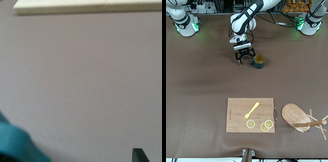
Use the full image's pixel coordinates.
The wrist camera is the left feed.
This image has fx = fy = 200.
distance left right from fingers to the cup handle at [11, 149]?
34 mm left
